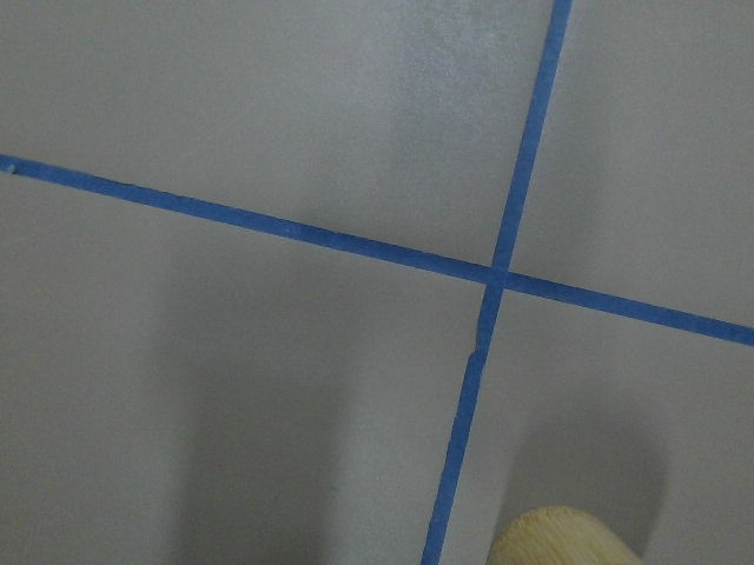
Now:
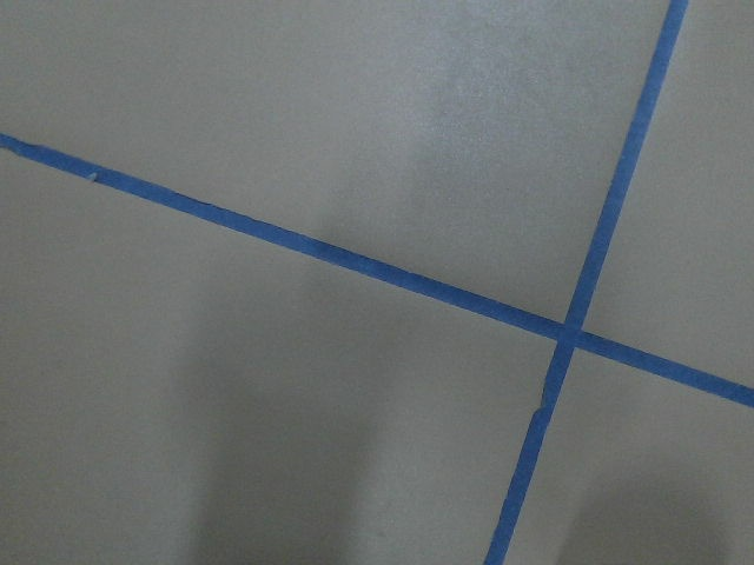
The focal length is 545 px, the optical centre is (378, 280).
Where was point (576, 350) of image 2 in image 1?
[505, 291]
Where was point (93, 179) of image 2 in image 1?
[13, 171]
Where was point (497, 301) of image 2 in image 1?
[425, 252]
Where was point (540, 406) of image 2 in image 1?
[475, 349]
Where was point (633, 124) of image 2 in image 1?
[542, 63]
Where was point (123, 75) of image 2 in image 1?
[31, 64]
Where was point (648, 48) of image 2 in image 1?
out of view
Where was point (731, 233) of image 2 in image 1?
[645, 163]
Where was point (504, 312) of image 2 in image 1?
[433, 262]
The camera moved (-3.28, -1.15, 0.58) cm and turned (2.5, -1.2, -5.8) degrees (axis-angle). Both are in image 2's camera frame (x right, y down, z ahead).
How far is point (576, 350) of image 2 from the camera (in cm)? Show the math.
Same point in image 1: (505, 291)
Lens distortion: small
Without the rotation = (505, 291) rotated by (-2.5, 1.2, 5.8) degrees = (514, 328)
Shift in x = 514 - 576 = -62 px
Pixels from centre = 514 - 378 = 136 px
Depth = (focal length * move right - pixels from centre * move ahead) / shift = (545 * (-3.28) - 136 * 0.58) / (-62) = (-1787.6 - 78.88) / (-62) = -1866.48 / (-62) = 30.1 cm
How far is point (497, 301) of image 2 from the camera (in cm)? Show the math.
Same point in image 1: (425, 252)
Lens distortion: small
Without the rotation = (425, 252) rotated by (-2.5, 1.2, 5.8) degrees = (438, 281)
Shift in x = 438 - 497 = -59 px
Pixels from centre = 438 - 378 = 60 px
Depth = (focal length * move right - pixels from centre * move ahead) / shift = (545 * (-3.28) - 60 * 0.58) / (-59) = (-1787.6 - 34.8) / (-59) = -1822.4 / (-59) = 30.9 cm
